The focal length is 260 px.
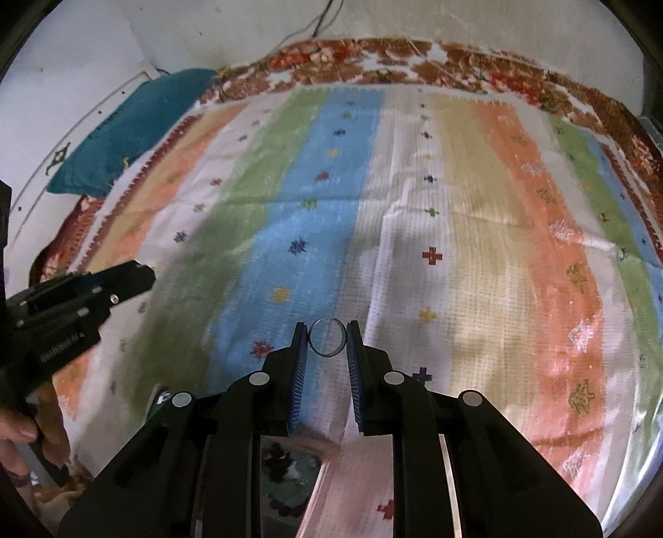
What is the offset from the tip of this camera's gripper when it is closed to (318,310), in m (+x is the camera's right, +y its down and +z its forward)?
(-0.012, -0.001, 0.099)

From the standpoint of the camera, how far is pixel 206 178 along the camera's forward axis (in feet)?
1.237

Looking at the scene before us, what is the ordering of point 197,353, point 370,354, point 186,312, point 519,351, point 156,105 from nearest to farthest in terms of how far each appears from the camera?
point 370,354
point 519,351
point 197,353
point 186,312
point 156,105

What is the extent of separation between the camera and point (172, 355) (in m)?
0.221

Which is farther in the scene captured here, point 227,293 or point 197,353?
point 227,293

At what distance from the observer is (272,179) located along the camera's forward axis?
34.0 cm

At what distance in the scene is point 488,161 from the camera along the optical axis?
0.952 feet

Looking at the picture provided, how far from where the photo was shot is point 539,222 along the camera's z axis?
0.228 meters

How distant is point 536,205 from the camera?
0.242 m

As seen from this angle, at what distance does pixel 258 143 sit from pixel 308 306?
0.324m

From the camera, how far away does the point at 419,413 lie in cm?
6.1

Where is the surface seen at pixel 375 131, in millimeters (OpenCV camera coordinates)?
(71, -222, 358)

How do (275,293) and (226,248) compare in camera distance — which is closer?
(275,293)

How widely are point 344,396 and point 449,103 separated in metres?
0.539

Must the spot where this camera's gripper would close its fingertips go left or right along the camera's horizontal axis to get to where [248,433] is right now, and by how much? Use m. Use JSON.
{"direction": "left", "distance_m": 0.022}

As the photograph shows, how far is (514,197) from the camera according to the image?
251 mm

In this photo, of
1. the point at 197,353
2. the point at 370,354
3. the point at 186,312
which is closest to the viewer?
the point at 370,354

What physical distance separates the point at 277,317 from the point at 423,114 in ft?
1.360

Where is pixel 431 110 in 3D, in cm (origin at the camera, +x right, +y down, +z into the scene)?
(18.6, -29.7, 37.8)

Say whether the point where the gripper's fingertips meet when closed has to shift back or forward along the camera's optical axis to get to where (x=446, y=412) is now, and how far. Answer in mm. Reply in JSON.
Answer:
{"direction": "back", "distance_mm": 64}

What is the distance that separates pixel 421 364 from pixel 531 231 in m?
0.202

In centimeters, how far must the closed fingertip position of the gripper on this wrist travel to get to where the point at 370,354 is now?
3.8

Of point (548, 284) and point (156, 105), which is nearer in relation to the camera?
point (548, 284)

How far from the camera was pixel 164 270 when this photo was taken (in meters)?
0.285

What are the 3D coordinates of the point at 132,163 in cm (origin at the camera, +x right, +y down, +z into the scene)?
(-54.4, -29.4, 49.6)

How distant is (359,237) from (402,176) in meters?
0.108

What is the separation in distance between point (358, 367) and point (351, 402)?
118 millimetres
